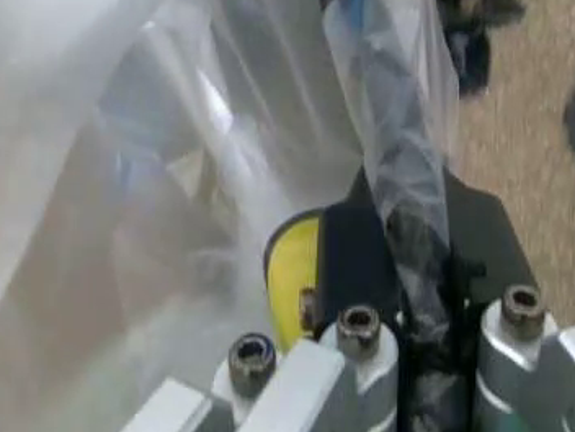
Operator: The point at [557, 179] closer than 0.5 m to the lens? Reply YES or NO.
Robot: YES
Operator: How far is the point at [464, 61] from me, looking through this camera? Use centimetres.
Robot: ~39.6 cm
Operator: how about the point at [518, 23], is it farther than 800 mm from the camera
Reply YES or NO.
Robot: NO
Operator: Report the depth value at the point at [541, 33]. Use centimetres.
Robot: ~38.5 cm
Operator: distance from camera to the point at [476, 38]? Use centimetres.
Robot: ~39.9 cm
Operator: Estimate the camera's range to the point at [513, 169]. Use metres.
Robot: ~0.361 m
